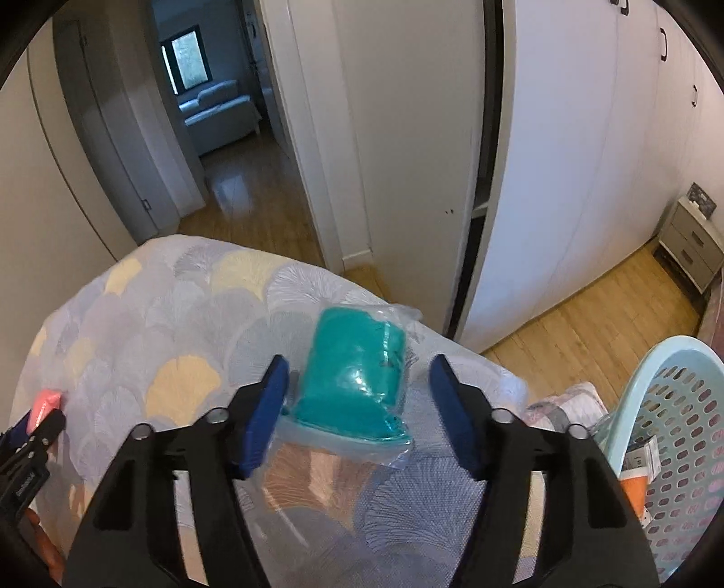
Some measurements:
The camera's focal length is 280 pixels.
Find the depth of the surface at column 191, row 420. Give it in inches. 4.5 in.
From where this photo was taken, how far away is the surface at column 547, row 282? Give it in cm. It's 66.5 cm away.
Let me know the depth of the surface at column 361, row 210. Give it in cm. Around 99.8 cm.
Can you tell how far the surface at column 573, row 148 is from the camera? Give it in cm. The surface at column 573, row 148 sits about 31.4 cm away.
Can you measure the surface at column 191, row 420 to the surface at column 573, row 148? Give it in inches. Best guess: 22.6 in.
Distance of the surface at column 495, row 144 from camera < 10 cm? No.
